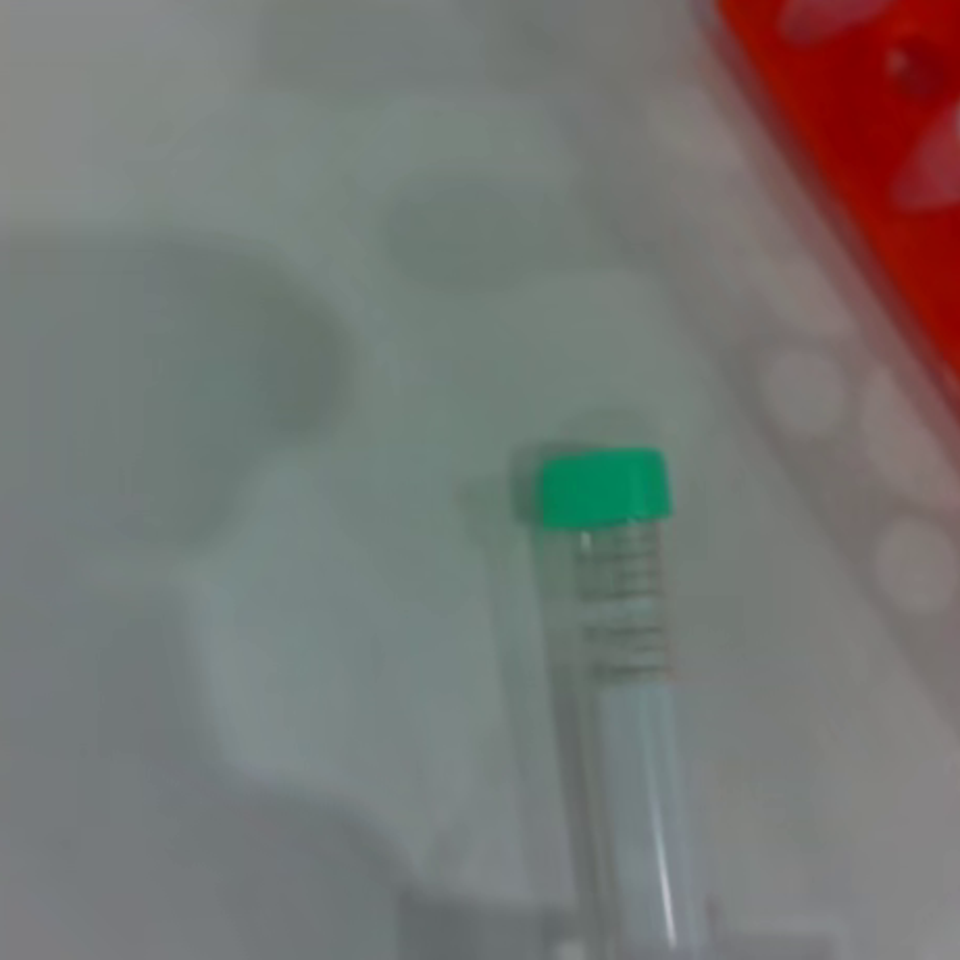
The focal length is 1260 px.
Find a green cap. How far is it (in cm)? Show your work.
Position in the image: (598, 490)
Edge pixels: (539, 497), (667, 480)
Size in the image = √((667 − 539)² + (497 − 480)²) = 129 px
Physical size ≈ 2.1 cm
Distance from the camera = focal length × physical size ÷ size in the image = 1260 × 2.1 ÷ 129 = 20.5 cm
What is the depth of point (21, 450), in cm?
19.6
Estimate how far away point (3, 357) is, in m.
0.198
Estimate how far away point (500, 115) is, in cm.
22.6
